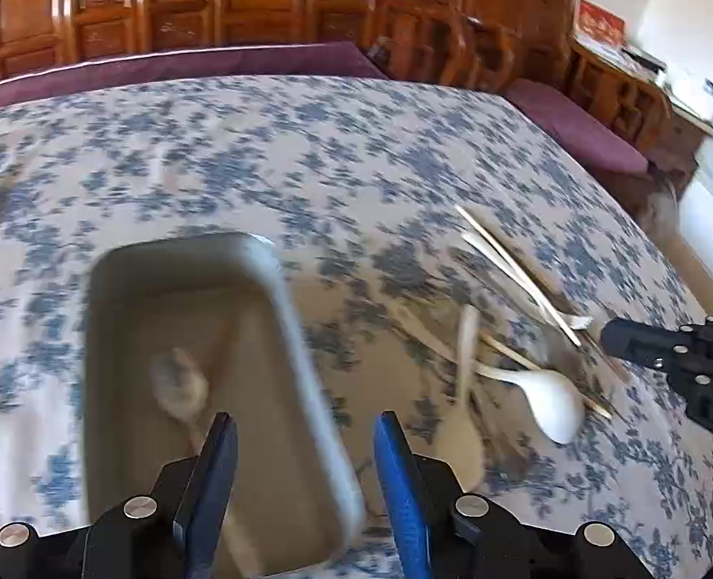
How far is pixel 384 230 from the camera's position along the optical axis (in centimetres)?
40.2

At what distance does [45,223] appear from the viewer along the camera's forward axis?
12.85 inches

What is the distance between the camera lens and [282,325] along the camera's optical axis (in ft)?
0.969

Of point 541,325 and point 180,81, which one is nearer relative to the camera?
point 541,325

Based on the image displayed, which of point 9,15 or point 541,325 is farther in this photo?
point 9,15

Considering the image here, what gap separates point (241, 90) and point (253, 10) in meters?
0.727

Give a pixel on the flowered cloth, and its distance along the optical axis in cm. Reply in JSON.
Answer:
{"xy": [24, 230], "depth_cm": 31.6}

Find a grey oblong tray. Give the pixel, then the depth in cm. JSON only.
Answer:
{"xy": [315, 400], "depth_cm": 23.0}

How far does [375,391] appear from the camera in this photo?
282 millimetres

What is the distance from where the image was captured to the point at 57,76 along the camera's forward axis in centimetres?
86.3

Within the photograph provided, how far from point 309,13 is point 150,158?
38.86 inches

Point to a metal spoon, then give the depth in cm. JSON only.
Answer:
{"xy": [181, 387], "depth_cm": 25.3}

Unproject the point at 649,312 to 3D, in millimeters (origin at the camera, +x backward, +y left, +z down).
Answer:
(-412, -334, 20)

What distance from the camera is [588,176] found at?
2.037 feet

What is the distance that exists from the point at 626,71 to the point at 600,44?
286mm

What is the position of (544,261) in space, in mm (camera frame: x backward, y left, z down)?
(-425, -196, -31)

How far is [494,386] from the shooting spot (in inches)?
11.91

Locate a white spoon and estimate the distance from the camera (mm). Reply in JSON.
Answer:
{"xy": [549, 393], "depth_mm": 280}

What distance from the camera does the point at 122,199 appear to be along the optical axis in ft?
1.210

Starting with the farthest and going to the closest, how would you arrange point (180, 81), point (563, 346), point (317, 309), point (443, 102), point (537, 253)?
1. point (443, 102)
2. point (180, 81)
3. point (537, 253)
4. point (563, 346)
5. point (317, 309)
